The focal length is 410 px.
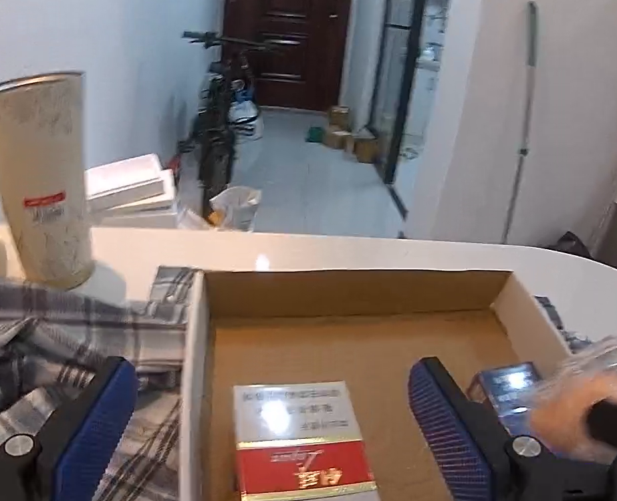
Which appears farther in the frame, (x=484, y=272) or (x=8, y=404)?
(x=484, y=272)

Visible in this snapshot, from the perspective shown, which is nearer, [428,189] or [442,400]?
[442,400]

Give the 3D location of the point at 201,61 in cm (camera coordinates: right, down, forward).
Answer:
(-80.7, -147.6, 287.4)

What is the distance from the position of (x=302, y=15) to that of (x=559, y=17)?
286.5 centimetres

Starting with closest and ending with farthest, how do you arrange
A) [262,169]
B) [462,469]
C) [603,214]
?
[462,469] → [603,214] → [262,169]

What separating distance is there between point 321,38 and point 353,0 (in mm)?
501

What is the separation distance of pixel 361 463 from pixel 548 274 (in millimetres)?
377

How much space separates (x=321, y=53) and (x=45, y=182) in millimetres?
3880

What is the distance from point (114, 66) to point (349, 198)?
4.814 ft

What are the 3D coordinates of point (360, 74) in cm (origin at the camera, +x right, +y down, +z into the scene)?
(45.6, -146.5, 320.0)

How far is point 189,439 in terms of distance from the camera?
0.518 feet

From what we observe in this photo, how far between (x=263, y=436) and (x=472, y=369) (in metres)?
0.168

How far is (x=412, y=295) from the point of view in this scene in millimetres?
293

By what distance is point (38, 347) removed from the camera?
196 mm

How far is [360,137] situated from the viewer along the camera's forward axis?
9.428ft

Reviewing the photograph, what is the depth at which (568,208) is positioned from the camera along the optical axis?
1.514m

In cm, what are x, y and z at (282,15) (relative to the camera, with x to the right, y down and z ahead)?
(-20.6, -222.0, 341.8)

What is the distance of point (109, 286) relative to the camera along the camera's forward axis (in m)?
0.309

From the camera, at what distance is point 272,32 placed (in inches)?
137.91

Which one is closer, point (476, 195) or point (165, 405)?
point (165, 405)

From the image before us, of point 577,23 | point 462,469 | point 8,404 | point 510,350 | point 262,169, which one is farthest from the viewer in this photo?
point 262,169

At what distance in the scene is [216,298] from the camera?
26.5cm

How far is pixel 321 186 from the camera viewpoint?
2450mm
